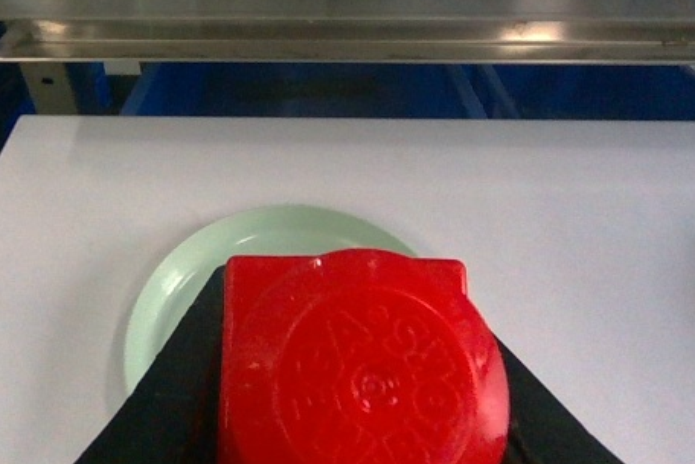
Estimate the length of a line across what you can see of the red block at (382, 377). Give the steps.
True size ~ 3.1 cm
Endpoints: (221, 377), (506, 377)
Size in the image = 506 - 221 = 285 px
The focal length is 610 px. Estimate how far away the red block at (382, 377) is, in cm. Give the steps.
Depth = focal length * true size / size in the image = 610 * 3.1 / 285 = 6.6 cm
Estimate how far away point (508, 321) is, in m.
0.364
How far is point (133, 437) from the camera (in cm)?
6.3
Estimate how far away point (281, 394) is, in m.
0.063
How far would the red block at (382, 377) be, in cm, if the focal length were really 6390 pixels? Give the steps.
Depth = focal length * true size / size in the image = 6390 * 3.1 / 285 = 69.5 cm
